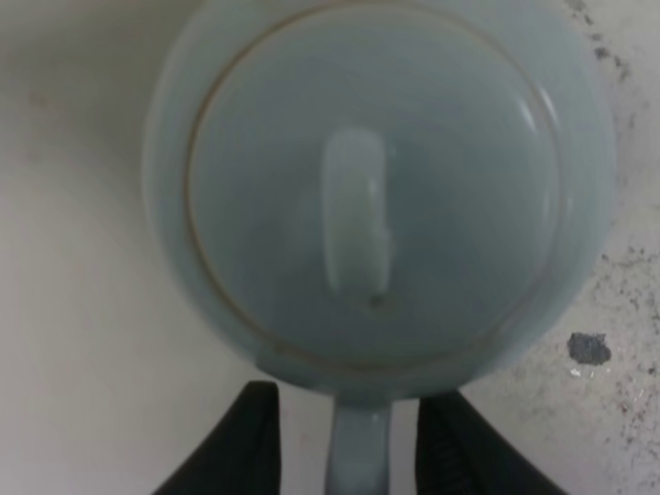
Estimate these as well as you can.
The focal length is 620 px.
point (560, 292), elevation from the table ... 0.0cm
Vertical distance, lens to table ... 15.1cm
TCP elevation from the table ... 4.1cm
